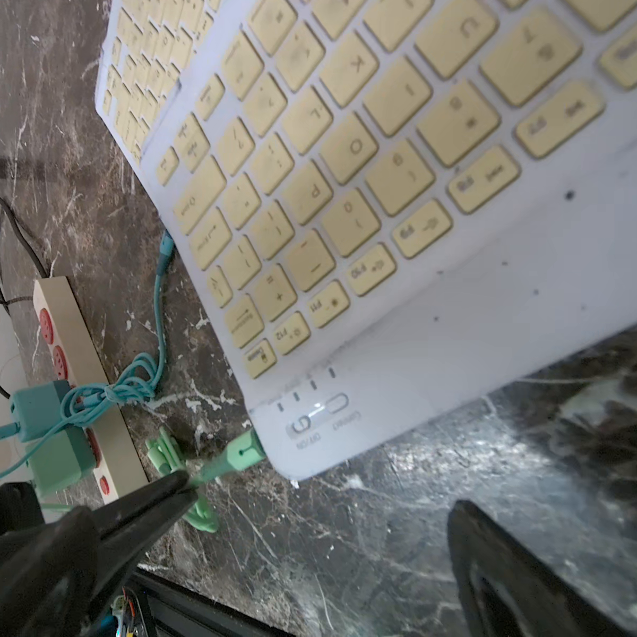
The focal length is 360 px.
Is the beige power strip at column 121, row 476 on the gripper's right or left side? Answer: Compared with the jaws, the beige power strip at column 121, row 476 is off to the left.
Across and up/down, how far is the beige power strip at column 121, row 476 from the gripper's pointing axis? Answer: Aligning the claw with the beige power strip at column 121, row 476 in the gripper frame takes 14.1 centimetres left and 18.0 centimetres down.
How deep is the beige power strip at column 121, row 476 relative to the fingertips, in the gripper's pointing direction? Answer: The forward offset of the beige power strip at column 121, row 476 from the gripper's fingertips along the gripper's axis is 16.7 centimetres.
